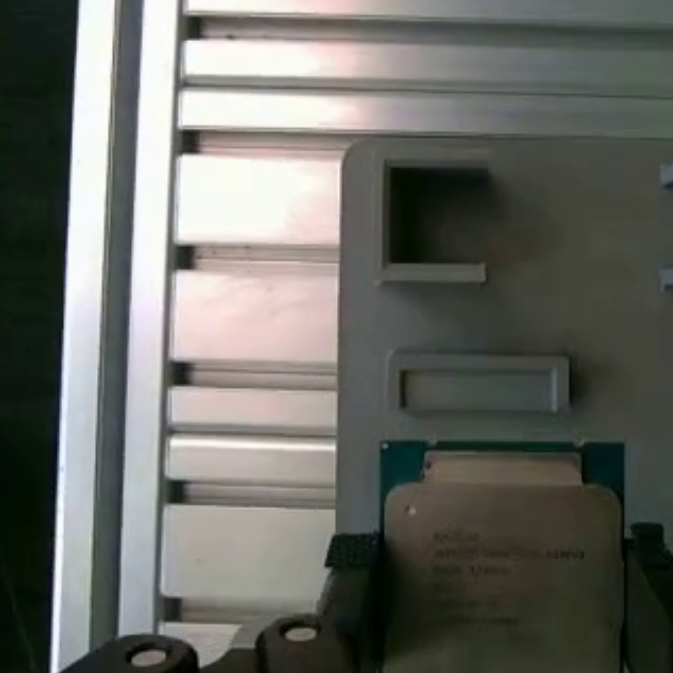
[request] Which object lies further away from the lens, the shallow rectangular pocket or the cpu?
[reply] shallow rectangular pocket
[request] Teleop here, how wide is the shallow rectangular pocket so I can set the jaws? (in cm) Digits only.
[reply] 1.8
[request] The length of the shallow rectangular pocket is what? (in cm) Digits only.
[reply] 5.8
